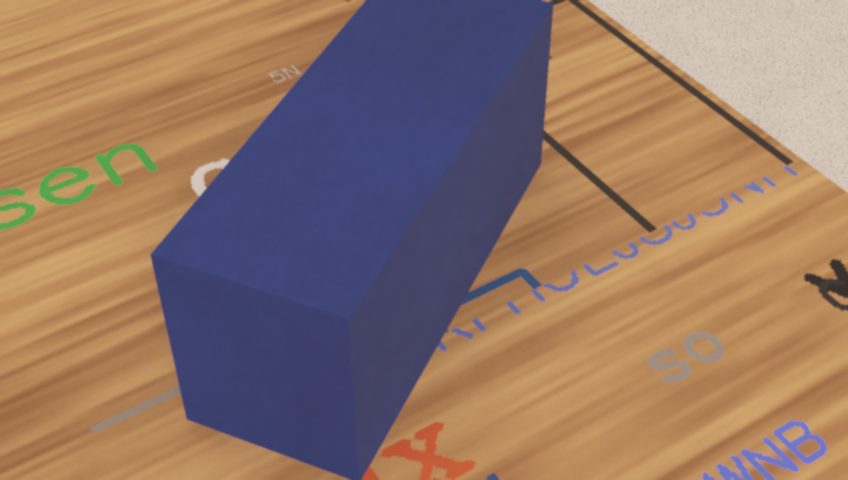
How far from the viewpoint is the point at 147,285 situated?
0.319 m

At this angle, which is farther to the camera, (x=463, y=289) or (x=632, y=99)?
(x=632, y=99)

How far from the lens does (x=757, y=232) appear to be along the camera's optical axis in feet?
1.088

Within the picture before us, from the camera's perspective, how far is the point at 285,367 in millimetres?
257

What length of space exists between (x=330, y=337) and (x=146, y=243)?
4.09 inches

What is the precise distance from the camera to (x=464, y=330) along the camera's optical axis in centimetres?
30.7

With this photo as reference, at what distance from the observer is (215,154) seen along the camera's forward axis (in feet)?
1.169

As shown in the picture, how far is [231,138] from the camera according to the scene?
0.361 metres

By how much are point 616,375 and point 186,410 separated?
101 mm

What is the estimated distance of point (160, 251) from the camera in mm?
251

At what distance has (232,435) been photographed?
0.930 feet

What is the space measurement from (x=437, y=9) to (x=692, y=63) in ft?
5.156

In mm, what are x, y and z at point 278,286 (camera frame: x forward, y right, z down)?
(244, -28, 9)

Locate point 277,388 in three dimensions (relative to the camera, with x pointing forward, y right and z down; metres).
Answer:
(0.263, -0.031, 0.031)

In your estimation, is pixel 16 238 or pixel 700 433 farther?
pixel 16 238

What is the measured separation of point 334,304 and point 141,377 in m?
0.078

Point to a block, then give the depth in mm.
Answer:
[355,226], 256 mm

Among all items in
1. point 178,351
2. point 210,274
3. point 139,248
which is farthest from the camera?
point 139,248
